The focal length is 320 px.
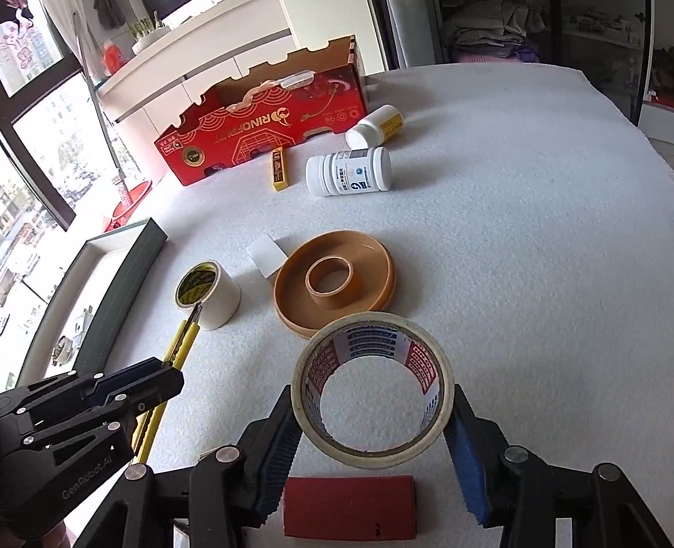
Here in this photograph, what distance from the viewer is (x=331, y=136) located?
383mm

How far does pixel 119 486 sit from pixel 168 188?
0.503 metres

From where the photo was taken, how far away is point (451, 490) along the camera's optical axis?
12.3cm

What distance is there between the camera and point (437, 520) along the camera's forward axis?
11.5 centimetres

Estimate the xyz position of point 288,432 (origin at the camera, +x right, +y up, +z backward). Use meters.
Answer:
(-0.016, -0.048, -0.090)

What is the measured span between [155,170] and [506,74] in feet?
5.646

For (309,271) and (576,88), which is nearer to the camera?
(309,271)

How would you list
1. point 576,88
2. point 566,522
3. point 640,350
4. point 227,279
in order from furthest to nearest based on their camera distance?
1. point 576,88
2. point 227,279
3. point 640,350
4. point 566,522

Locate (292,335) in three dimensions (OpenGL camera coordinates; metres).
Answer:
(-0.030, -0.040, -0.211)

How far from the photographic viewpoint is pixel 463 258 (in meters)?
0.206

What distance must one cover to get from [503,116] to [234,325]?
362mm

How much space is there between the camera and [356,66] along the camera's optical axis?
32.8 cm

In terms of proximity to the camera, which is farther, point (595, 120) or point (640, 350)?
point (595, 120)

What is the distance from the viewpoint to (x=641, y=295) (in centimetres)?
14.4

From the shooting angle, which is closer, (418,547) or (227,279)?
(418,547)

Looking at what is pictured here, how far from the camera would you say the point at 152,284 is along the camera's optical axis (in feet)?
1.009

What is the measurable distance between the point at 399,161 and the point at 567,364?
0.236 metres

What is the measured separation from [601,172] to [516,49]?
82.6 centimetres

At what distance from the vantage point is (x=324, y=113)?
14.16 inches

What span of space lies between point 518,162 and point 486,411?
0.228 meters

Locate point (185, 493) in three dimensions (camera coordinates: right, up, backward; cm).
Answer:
(-4.0, -5.3, -6.2)

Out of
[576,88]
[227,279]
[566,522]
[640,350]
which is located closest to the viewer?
[566,522]

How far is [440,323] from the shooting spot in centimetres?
18.3
